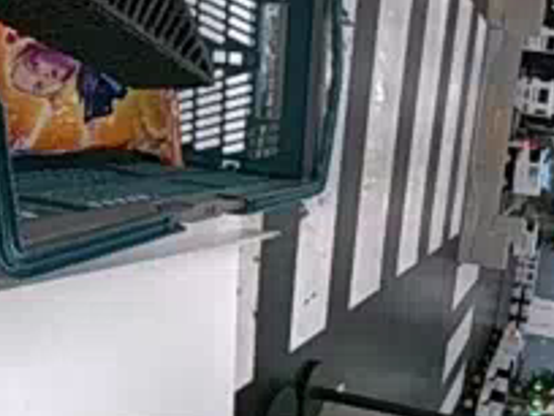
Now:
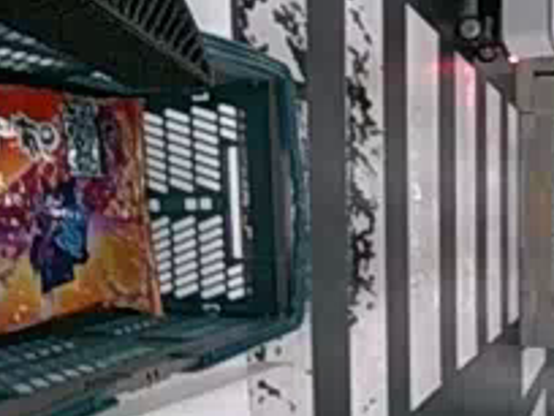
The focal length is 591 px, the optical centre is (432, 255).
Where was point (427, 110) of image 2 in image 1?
[400, 7]
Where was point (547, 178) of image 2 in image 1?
[505, 98]
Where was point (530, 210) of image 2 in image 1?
[485, 129]
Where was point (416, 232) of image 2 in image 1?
[374, 134]
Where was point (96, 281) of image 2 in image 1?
[129, 119]
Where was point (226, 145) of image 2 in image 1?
[264, 0]
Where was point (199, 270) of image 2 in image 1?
[222, 125]
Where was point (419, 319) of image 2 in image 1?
[366, 222]
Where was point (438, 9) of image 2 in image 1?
out of view
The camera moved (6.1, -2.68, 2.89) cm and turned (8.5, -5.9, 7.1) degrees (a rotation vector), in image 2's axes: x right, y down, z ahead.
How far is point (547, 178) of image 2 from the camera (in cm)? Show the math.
Match in image 1: (505, 98)
Lens distortion: small
With the camera's turn undone = (505, 98) rotated by (-8.5, 5.9, -7.1) degrees = (550, 176)
Disparity in x = 550 - 547 = 3 px, too small to triangulate
Depth: about 714.1 cm
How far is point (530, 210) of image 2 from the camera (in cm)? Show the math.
Match in image 1: (485, 129)
Lens distortion: small
With the camera's turn undone = (485, 129) rotated by (-8.5, 5.9, -7.1) degrees = (535, 208)
Disparity in x = 535 - 530 = 5 px, too small to triangulate
Depth: about 685.8 cm
